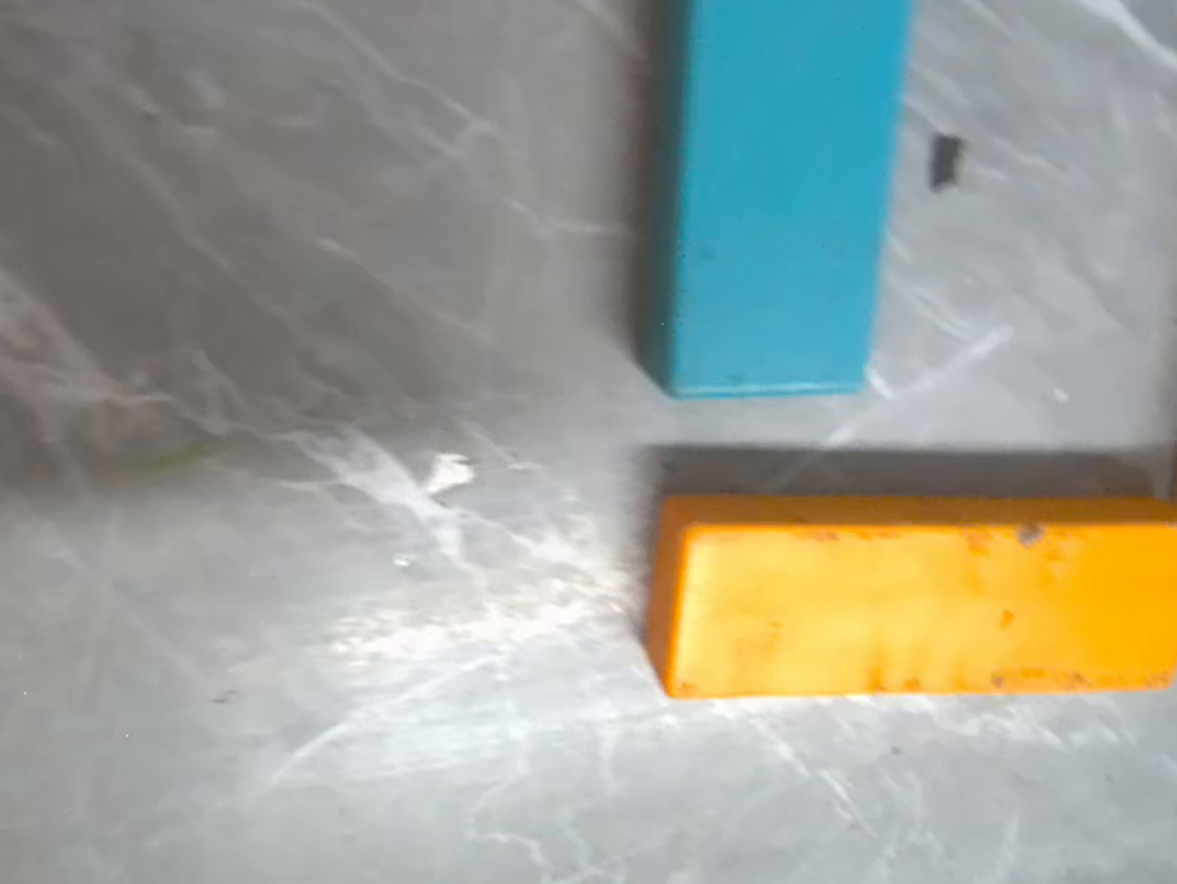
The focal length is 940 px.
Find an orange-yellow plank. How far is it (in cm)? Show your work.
Pixel: (804, 592)
Edge pixels: (931, 498), (931, 692)
Size in the image = 692 − 498 = 194 px
True size ≈ 3.0 cm
Depth = focal length × true size / size in the image = 940 × 3.0 / 194 = 14.5 cm
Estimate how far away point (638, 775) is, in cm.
17.0
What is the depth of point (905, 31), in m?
0.120
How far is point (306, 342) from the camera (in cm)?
13.9
